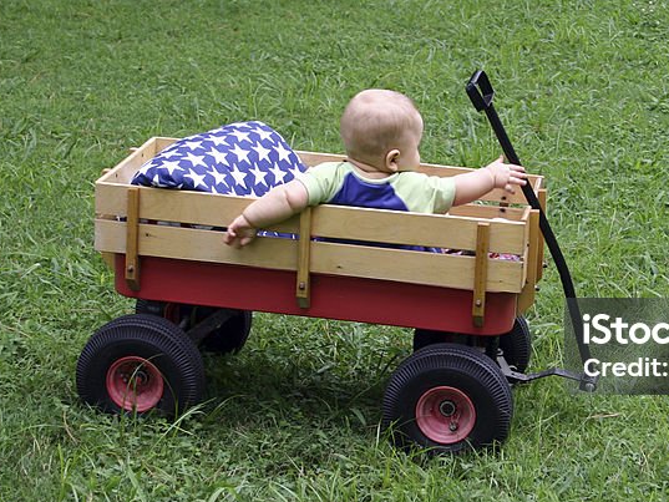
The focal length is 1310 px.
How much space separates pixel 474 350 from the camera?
403 cm

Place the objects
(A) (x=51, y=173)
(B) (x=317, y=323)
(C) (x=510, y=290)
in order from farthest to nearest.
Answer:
(A) (x=51, y=173), (B) (x=317, y=323), (C) (x=510, y=290)

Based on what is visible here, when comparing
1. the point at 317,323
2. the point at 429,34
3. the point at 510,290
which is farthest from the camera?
the point at 429,34

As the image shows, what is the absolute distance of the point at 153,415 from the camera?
426 centimetres

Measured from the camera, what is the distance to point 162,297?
4249 millimetres

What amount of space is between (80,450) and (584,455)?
154 centimetres

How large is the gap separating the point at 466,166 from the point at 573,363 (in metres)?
1.88

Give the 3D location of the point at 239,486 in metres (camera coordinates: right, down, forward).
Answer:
(-0.27, 0.68, 3.87)

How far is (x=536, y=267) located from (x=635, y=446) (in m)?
0.64

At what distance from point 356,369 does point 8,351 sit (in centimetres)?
124

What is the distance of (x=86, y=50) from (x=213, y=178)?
4619 mm

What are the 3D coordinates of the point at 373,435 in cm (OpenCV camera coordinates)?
(12, 59, 421)

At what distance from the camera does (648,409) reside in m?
4.31

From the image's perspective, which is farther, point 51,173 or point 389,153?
point 51,173

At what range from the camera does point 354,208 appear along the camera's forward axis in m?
3.96

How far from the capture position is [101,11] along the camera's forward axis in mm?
9406

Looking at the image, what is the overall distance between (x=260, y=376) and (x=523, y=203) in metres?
1.10

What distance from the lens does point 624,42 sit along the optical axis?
8326mm

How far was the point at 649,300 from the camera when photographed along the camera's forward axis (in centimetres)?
504

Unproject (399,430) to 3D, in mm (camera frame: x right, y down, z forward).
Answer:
(201, 554, 4066)

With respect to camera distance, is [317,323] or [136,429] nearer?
[136,429]

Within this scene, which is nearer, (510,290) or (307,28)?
(510,290)

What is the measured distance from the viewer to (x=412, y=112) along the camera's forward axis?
4059mm
